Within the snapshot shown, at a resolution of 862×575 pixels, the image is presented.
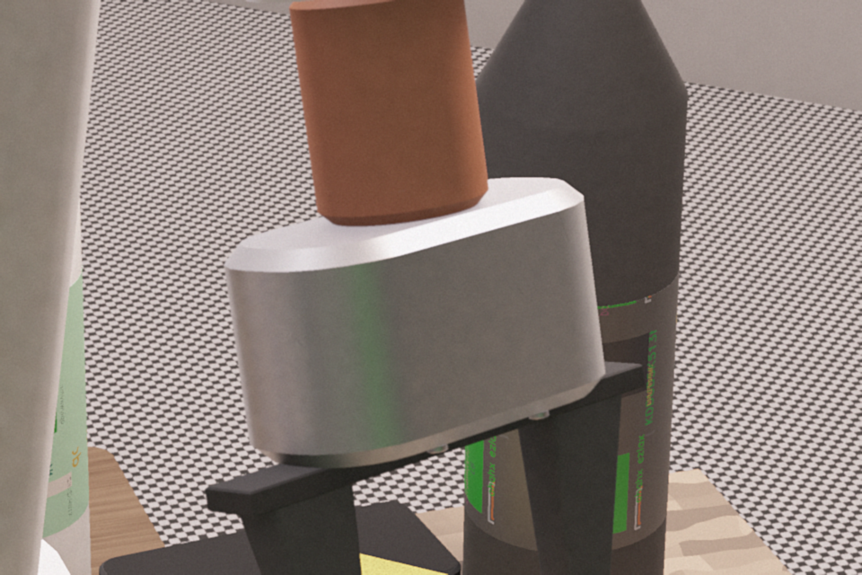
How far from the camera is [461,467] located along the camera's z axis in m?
3.071

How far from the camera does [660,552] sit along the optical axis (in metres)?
1.496

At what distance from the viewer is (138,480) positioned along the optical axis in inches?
119.73

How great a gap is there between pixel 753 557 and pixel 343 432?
2.527 ft

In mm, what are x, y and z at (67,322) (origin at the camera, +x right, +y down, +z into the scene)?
(-151, 14, 1441)

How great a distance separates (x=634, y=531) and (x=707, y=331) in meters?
1.866

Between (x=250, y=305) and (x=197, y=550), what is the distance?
731mm

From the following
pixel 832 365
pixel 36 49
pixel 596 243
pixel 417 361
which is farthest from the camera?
pixel 832 365

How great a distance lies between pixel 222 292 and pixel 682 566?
1.882m

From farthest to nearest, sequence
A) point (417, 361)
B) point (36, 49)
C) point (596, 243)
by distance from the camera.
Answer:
point (596, 243), point (36, 49), point (417, 361)

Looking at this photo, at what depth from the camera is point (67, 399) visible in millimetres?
1454

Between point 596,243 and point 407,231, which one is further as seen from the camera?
point 596,243

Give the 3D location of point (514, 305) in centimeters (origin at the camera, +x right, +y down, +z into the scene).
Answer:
(2.0, 0.4, 82.2)

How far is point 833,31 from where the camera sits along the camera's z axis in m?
3.810

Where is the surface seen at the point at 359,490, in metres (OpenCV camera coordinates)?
(-0.062, 0.177, 3.029)

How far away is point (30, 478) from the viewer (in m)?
1.078

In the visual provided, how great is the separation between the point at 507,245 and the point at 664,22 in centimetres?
309.1

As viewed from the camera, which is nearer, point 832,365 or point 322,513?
point 322,513

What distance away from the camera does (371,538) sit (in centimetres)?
153.7

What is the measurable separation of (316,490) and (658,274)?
63.6 cm

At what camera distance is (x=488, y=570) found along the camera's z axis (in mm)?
1487

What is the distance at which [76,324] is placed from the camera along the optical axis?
1449 millimetres

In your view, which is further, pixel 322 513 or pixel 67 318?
pixel 67 318
